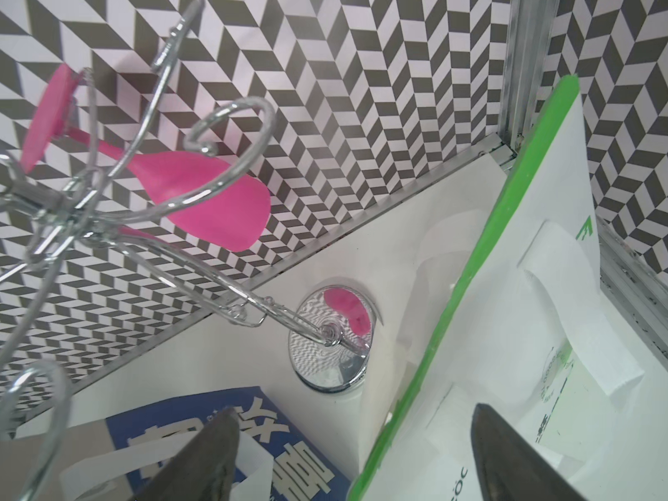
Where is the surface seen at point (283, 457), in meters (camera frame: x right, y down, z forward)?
(-0.054, 0.207, 0.294)

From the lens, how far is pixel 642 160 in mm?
268

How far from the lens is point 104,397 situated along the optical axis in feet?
1.76

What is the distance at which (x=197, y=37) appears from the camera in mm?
240

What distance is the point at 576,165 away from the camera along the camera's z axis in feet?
0.44

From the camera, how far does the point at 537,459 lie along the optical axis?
0.210ft

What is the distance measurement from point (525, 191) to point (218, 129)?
29.2 cm

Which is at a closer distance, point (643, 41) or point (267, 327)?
point (643, 41)

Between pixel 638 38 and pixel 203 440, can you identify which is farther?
pixel 638 38

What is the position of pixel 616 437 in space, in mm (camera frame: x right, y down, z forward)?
(273, 169, 266)

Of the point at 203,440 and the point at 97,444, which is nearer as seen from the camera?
the point at 203,440

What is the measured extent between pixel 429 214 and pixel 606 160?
19.7cm

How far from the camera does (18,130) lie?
0.25 m

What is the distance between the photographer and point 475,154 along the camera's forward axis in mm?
439

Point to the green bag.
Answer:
[526,312]

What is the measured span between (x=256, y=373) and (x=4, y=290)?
0.35 metres

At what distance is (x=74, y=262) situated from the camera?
373 millimetres

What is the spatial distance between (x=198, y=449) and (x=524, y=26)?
0.42m
